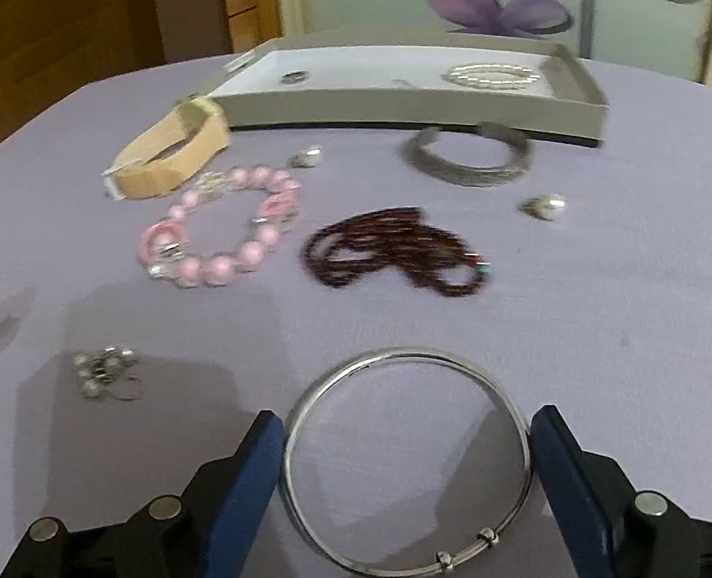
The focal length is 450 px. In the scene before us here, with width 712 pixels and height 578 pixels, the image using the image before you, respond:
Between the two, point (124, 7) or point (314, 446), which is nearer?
point (314, 446)

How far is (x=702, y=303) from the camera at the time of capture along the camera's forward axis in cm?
14.2

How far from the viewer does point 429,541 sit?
0.325ft

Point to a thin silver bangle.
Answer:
(403, 355)

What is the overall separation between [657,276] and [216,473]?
0.175 metres

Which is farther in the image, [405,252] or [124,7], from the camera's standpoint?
[124,7]

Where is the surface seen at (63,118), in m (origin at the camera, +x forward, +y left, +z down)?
(0.447, 0.371, -0.211)

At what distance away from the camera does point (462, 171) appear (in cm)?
21.2

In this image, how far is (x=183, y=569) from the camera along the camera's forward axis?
0.063 meters

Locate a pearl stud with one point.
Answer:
(546, 207)

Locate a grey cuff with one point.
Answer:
(469,156)

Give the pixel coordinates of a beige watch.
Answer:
(169, 156)

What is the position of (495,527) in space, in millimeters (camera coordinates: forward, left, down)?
(99, -34, 60)

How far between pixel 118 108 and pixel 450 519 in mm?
491

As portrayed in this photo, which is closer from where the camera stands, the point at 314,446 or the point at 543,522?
the point at 543,522

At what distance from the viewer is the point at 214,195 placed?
228 millimetres

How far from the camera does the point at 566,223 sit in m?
0.187

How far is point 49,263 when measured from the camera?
0.210m

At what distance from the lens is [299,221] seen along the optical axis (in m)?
0.205

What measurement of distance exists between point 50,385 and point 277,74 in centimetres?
34.8

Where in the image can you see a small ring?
[295,79]

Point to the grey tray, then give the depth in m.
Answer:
(410,115), 0.262 m

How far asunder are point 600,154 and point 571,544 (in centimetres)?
23.8
